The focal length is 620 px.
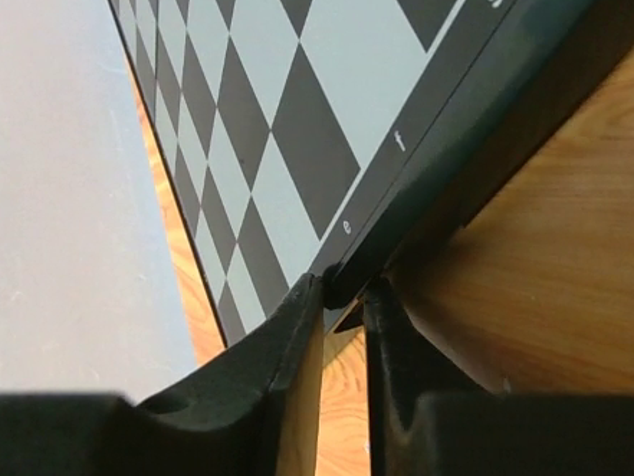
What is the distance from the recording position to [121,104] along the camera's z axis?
47.2 cm

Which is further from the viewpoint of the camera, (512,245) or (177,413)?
(512,245)

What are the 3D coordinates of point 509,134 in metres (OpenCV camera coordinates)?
(0.028, -0.015, 0.087)

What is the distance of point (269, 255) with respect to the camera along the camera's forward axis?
18.3 centimetres

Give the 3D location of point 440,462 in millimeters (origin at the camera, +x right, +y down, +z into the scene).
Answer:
(7, 12, 32)

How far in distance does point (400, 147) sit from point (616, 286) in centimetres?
4.1

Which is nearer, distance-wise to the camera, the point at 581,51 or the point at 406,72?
the point at 581,51

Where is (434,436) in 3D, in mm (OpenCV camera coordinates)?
(6, 11, 33)

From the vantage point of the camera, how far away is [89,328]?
18.77 inches

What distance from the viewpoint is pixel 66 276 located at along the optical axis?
46.9 centimetres

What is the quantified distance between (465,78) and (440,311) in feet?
0.19

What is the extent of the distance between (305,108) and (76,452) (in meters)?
0.11

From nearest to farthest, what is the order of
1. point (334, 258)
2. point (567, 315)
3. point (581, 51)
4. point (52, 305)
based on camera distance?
1. point (581, 51)
2. point (567, 315)
3. point (334, 258)
4. point (52, 305)

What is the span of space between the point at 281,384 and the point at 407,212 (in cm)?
4.1

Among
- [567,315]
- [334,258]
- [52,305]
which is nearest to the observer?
[567,315]

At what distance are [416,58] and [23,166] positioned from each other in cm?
42.4

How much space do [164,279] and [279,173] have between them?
350 millimetres

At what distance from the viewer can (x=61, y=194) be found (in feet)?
1.52

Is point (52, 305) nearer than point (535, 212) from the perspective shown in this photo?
No

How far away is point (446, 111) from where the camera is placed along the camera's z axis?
0.09 metres

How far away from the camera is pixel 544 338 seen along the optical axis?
100mm

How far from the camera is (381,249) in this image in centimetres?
12.3

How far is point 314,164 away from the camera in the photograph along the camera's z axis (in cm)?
14.0
